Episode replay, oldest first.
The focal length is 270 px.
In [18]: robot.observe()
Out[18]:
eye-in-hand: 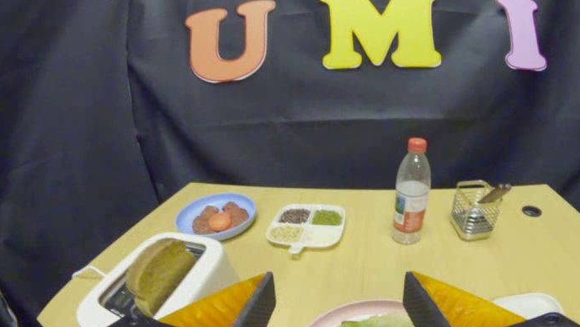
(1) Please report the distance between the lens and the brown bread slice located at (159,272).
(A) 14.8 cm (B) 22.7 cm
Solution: B
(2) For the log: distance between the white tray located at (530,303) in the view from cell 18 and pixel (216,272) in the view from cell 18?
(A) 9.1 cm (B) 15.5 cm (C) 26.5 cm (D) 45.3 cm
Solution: D
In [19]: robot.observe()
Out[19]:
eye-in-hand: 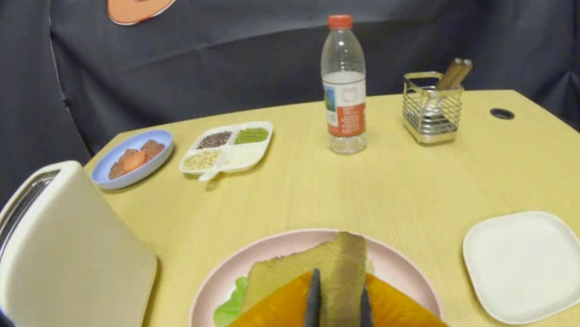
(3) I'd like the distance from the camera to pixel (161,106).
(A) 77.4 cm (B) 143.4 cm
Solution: A
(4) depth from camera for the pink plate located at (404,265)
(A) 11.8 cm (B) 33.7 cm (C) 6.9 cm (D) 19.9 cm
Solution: D
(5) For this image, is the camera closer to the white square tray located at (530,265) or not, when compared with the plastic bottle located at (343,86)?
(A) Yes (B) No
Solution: A
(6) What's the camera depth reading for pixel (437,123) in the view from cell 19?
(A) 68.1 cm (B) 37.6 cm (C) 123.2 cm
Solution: B
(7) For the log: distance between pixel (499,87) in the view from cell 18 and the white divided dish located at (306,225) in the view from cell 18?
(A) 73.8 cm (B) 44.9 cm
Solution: A
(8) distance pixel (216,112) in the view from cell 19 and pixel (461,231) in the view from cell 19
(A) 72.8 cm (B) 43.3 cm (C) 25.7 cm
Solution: A
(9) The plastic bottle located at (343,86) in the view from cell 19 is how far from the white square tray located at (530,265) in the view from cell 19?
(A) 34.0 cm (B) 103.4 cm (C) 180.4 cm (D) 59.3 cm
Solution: A
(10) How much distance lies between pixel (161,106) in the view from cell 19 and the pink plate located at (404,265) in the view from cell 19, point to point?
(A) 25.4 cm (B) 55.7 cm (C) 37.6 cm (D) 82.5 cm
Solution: D
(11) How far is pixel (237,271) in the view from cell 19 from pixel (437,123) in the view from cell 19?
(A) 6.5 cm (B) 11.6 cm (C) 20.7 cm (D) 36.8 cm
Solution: D
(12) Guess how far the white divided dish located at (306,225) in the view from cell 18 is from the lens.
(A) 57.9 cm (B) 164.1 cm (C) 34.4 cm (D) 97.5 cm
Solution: A
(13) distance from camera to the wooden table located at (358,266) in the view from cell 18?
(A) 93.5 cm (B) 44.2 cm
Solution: B
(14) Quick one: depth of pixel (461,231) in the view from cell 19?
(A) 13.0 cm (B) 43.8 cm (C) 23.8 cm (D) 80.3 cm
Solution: C
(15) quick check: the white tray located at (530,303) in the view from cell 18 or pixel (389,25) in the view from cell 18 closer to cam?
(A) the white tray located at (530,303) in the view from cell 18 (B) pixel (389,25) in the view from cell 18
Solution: A
